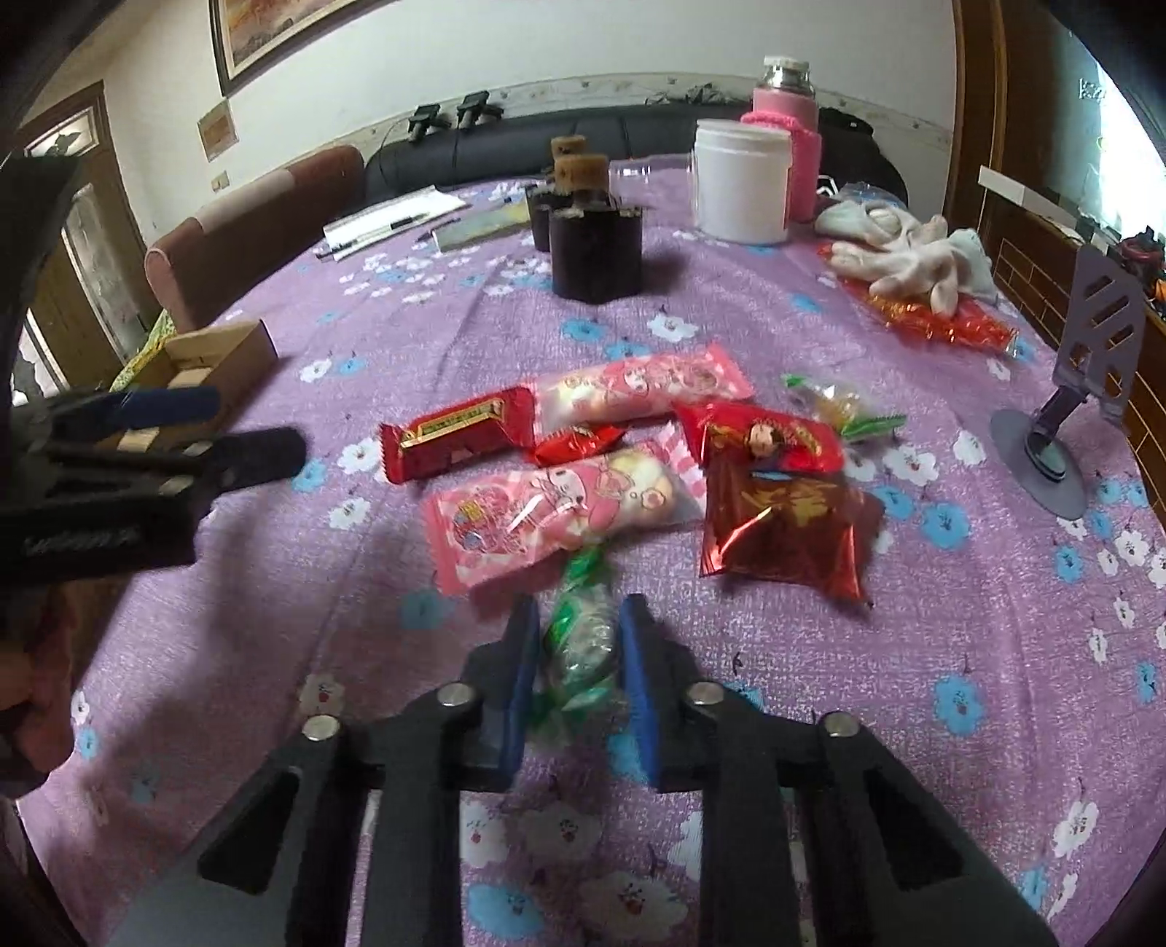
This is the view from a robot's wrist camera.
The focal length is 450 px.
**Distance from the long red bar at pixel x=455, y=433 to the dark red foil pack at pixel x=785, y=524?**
about 12 centimeters

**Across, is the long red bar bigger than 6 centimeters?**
no

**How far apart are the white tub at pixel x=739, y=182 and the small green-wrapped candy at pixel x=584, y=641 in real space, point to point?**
about 35 centimeters

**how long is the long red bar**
about 7 centimeters

